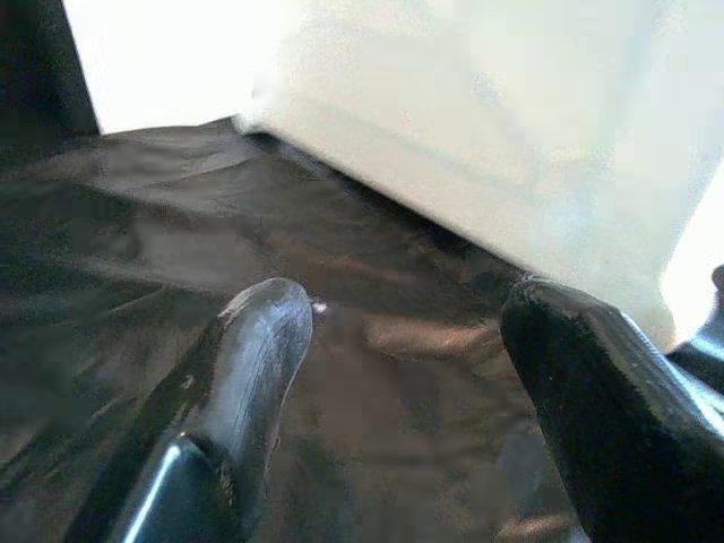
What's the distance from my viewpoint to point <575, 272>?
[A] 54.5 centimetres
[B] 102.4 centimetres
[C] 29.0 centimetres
C
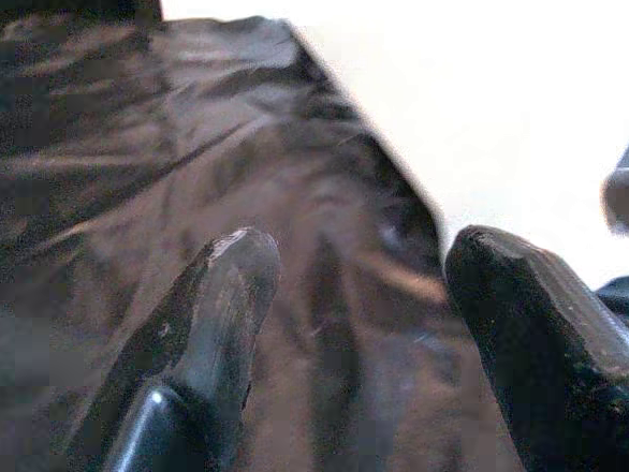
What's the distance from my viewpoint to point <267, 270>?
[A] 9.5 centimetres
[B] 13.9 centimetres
A
